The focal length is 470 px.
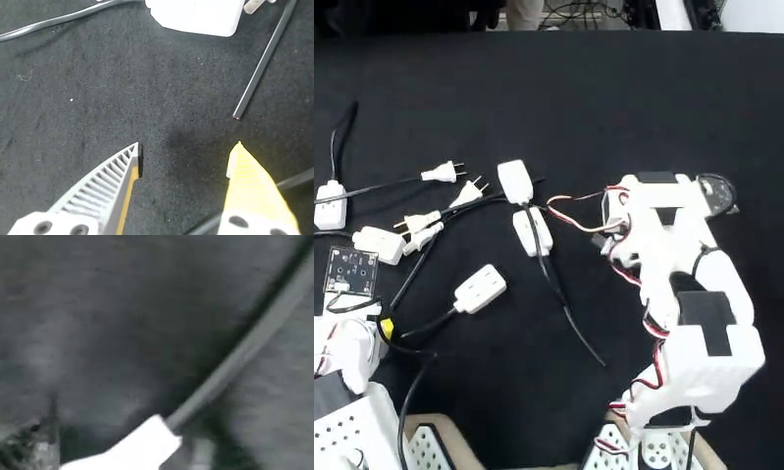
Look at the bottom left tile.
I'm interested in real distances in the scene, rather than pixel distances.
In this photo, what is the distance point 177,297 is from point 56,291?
26 mm

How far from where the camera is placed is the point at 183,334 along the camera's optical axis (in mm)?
103

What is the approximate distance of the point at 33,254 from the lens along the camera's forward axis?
9.5cm

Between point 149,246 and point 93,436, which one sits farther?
point 93,436

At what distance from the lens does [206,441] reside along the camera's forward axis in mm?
115

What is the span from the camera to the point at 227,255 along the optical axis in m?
0.10

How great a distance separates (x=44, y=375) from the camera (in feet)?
0.35

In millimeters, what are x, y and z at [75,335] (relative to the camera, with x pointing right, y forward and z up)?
(-18, 103, 4)

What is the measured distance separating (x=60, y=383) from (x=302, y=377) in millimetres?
54

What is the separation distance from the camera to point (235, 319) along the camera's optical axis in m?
0.10

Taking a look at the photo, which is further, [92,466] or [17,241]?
[92,466]

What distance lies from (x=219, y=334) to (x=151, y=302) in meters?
0.02

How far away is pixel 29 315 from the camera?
0.10 meters

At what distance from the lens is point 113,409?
11.1 cm

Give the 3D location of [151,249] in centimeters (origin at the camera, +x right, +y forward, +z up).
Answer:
(-0.1, 9.5, 2.0)

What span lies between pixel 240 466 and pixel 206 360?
2.5cm

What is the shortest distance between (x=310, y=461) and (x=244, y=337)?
0.04m

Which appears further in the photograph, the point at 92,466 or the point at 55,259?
the point at 92,466

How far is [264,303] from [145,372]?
0.095 feet

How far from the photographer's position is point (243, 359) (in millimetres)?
105

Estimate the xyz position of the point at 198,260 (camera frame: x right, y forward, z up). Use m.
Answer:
(0.008, 0.096, 0.018)
